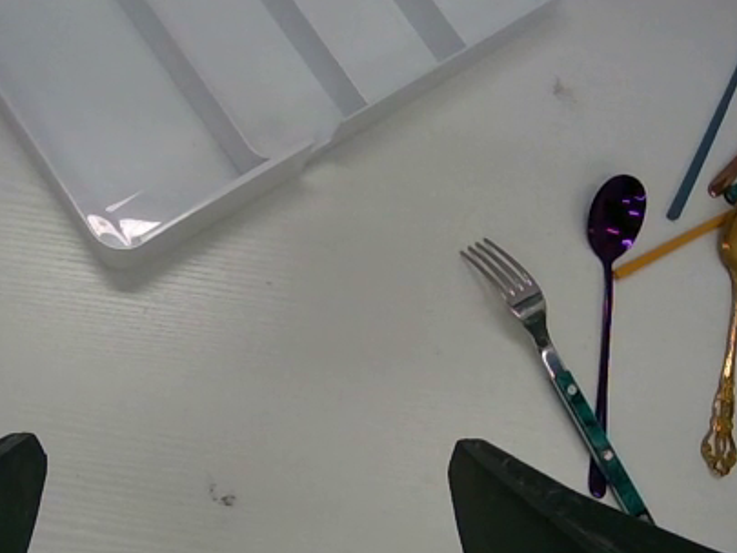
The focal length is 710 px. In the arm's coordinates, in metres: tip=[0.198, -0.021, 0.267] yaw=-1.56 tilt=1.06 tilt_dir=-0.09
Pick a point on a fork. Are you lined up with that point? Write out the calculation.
Fork: pixel (524, 299)
Where the gripper would land if it went straight down: (185, 475)
Gap right in the image ≈ 0.204 m
Gap up in the image ≈ 0.108 m
Image right, in the arm's axes = (cos(yaw), sin(yaw)) = (cos(-1.56), sin(-1.56)) = (0.011, -1.000)
Image up, in the arm's axes = (-sin(yaw), cos(yaw)) = (1.000, 0.011)
Move = gap right * image right + gap up * image up = 0.204 * (0.011, -1.000) + 0.108 * (1.000, 0.011) = (0.110, -0.203) m
New position = tip + move = (0.198, -0.021) + (0.110, -0.203) = (0.308, -0.224) m
Length of the move = sqrt(0.110^2 + (-0.203)^2) = 0.231 m
Lined up (within 0.02 m)? 0.231 >= 0.02, so no
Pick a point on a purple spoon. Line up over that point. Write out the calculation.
Purple spoon: pixel (617, 208)
Where the gripper would land if it went straight down: (185, 475)
Gap right in the image ≈ 0.268 m
Gap up in the image ≈ 0.169 m
Image right, in the arm's axes = (cos(yaw), sin(yaw)) = (cos(-1.56), sin(-1.56)) = (0.011, -1.000)
Image up, in the arm's axes = (-sin(yaw), cos(yaw)) = (1.000, 0.011)
Move = gap right * image right + gap up * image up = 0.268 * (0.011, -1.000) + 0.169 * (1.000, 0.011) = (0.172, -0.266) m
New position = tip + move = (0.198, -0.021) + (0.172, -0.266) = (0.370, -0.287) m
Length of the move = sqrt(0.172^2 + (-0.266)^2) = 0.317 m
Lined up before moving (within 0.02 m)? 0.317 >= 0.02, so no
